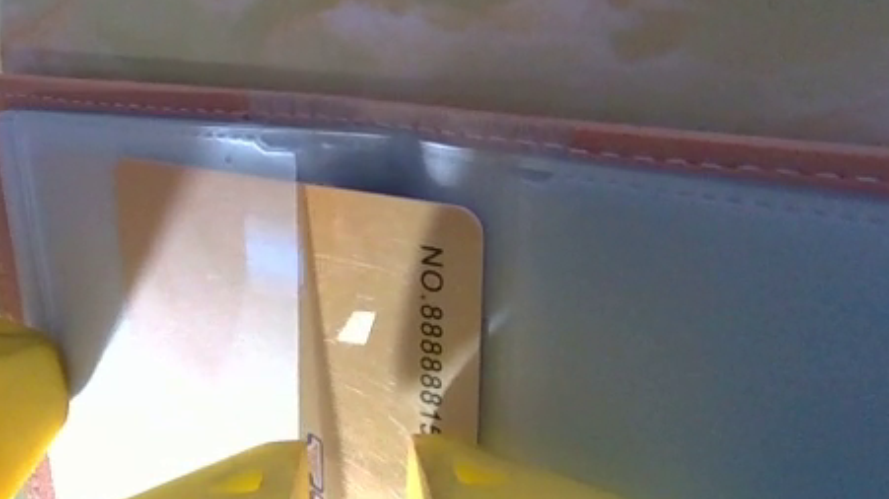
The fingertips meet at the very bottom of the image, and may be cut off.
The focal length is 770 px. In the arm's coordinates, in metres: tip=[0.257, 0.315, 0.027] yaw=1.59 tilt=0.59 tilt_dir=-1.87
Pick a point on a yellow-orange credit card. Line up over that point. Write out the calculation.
Yellow-orange credit card: at (389, 273)
Where the gripper would land: (401, 431)
Offset right in the image ≈ -0.001 m
Offset up in the image ≈ 0.023 m
Image right, in the arm's axes = (cos(yaw), sin(yaw)) = (cos(1.59), sin(1.59)) = (-0.019, 1.000)
Image up, in the arm's axes = (-sin(yaw), cos(yaw)) = (-1.000, -0.019)
Move = offset right × image right + offset up × image up = -0.001 × (-0.019, 1.000) + 0.023 × (-1.000, -0.019) = (-0.023, -0.001) m
New position = tip + move = (0.257, 0.315) + (-0.023, -0.001) = (0.234, 0.314) m
Distance to move = √((-0.023)² + (-0.001)²) = 0.023 m
Lined up already (within 0.02 m)? 0.023 ≥ 0.02, so no
